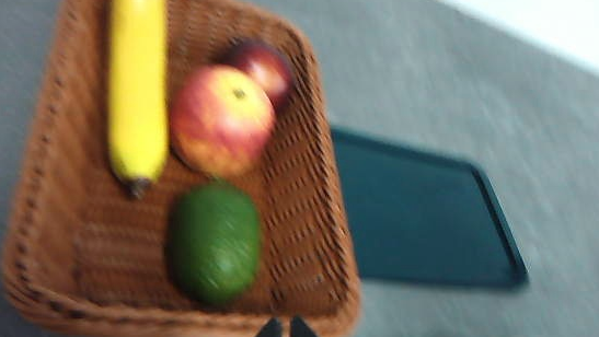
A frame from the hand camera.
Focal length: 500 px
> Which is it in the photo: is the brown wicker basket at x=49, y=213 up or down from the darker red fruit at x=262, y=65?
down
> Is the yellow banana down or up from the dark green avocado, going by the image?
up
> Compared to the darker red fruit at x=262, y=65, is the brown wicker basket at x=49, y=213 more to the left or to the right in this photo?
left
